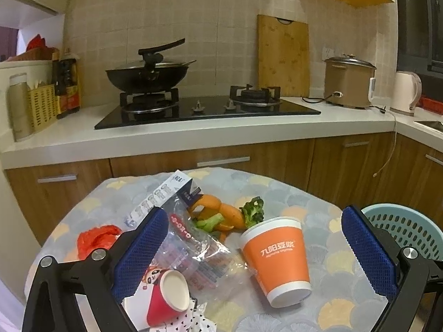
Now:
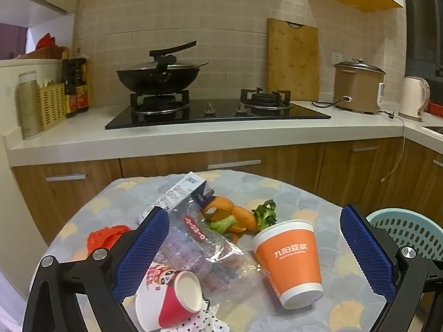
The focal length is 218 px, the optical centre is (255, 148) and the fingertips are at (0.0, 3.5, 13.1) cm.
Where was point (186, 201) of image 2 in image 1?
[172, 200]
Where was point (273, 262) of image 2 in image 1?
[260, 260]
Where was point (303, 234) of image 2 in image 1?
[290, 231]
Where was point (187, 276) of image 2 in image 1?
[174, 275]
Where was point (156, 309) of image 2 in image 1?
[144, 309]
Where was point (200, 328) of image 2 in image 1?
[187, 327]
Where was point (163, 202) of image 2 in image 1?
[150, 201]
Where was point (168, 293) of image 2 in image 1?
[154, 293]
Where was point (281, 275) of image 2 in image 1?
[268, 273]
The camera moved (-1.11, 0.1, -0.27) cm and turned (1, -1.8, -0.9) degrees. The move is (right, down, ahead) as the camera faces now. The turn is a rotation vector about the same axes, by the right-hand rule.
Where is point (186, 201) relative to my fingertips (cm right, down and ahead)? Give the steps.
Same point in image 1: (172, 200)
Lens distortion: small
With the camera's turn undone = (172, 200) rotated by (-1, 1.8, 0.9) degrees = (179, 202)
Disparity in x = 179 - 186 = -7 px, too small to triangulate
Depth ~ 29.2 cm
Right of the camera ~ -9.7 cm
Down from the camera ~ 7.6 cm
Offset = (right, down, depth) - fingertips = (-9.7, 7.6, 29.2) - (0.0, 3.5, 13.1) = (-9.7, 4.1, 16.1) cm
Between the fingers? no
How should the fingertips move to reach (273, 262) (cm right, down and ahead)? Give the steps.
Same point in image 1: (260, 260)
Lens distortion: too large to triangulate
Depth ~ 24.9 cm
Right of the camera ~ 2.4 cm
Down from the camera ~ 14.6 cm
Offset = (right, down, depth) - fingertips = (2.4, 14.6, 24.9) - (0.0, 3.5, 13.1) = (2.4, 11.1, 11.8) cm
Between the fingers? no
